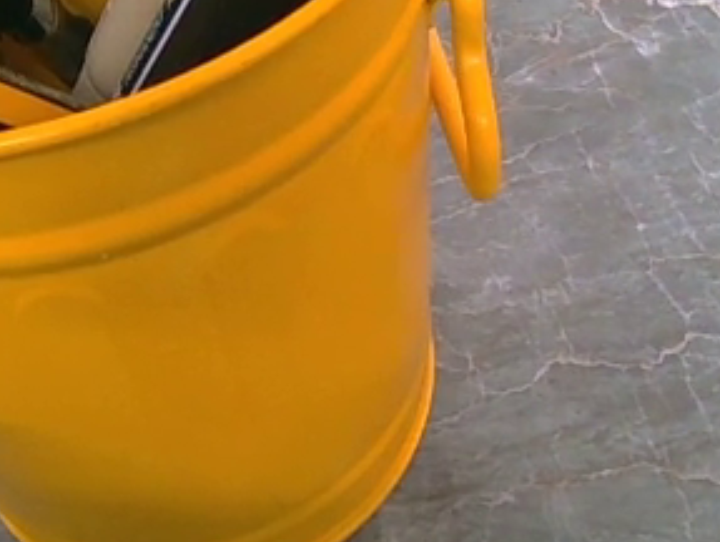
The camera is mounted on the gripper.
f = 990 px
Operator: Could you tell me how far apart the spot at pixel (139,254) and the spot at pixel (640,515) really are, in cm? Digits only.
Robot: 11.6
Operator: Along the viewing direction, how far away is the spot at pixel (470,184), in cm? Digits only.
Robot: 13.0
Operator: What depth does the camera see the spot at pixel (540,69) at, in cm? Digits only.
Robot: 24.4
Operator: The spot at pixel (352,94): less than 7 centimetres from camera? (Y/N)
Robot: N
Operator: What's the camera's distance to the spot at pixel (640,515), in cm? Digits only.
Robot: 17.8
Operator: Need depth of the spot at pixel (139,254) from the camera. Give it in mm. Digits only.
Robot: 97
